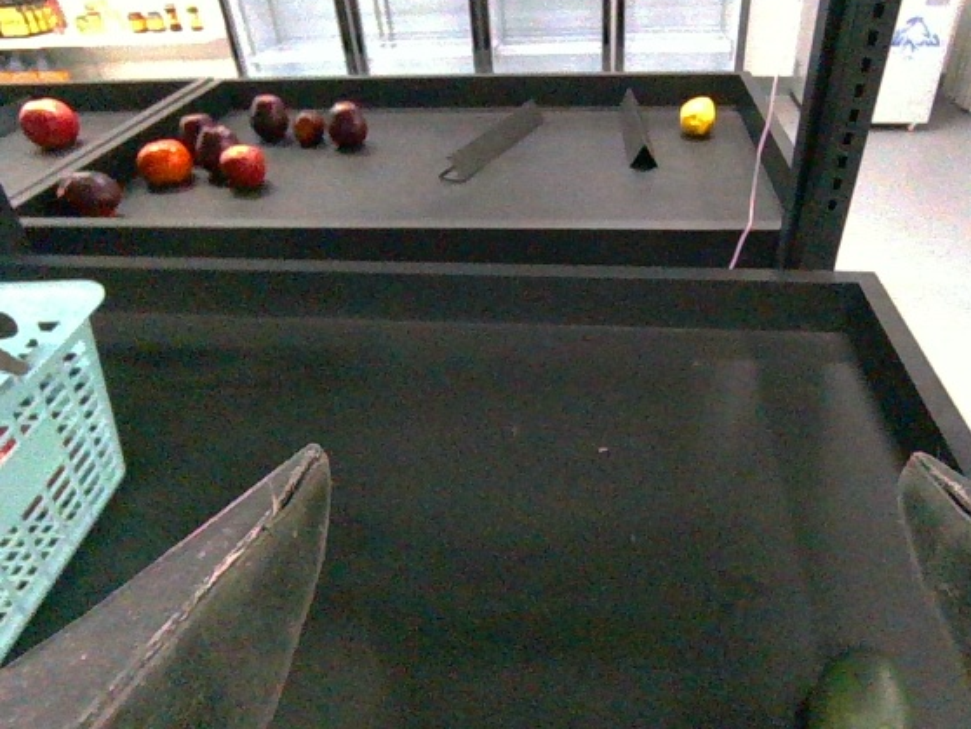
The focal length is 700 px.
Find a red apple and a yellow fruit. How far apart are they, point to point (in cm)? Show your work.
Red apple: pixel (47, 120), depth ≈ 139.6 cm
Yellow fruit: pixel (698, 112), depth ≈ 131.9 cm
Offset in the image plane ≈ 130.6 cm
Depth offset = 139.6 − 131.9 = 7.7 cm
Total distance = √(offset in the image plane² + depth offset²) = √(130.6² + 7.7²) = 130.8 cm
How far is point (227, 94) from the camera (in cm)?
155.5
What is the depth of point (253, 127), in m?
1.417
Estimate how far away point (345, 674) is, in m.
0.480
